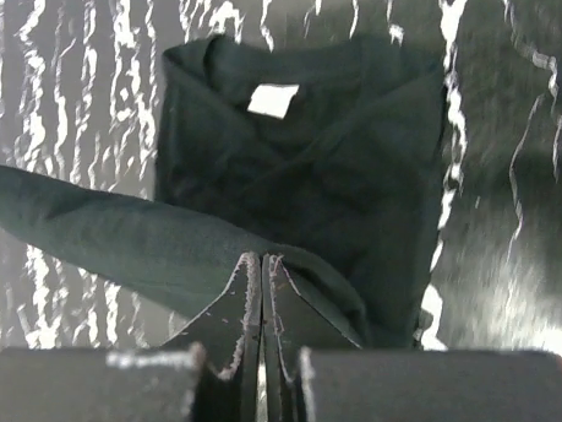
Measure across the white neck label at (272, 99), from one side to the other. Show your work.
True size ~ 2.5 cm
Edges: (269, 116), (276, 85)
Apparent size = sqrt((276 - 269)**2 + (116 - 85)**2) = 32 px
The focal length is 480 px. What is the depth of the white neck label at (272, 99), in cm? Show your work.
Depth = focal length * true size / apparent size = 480 * 2.5 / 32 = 37.5 cm
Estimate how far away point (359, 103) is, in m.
0.344
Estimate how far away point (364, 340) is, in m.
0.325
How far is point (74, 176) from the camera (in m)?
0.541
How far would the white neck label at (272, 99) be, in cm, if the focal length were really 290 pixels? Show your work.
Depth = focal length * true size / apparent size = 290 * 2.5 / 32 = 22.7 cm
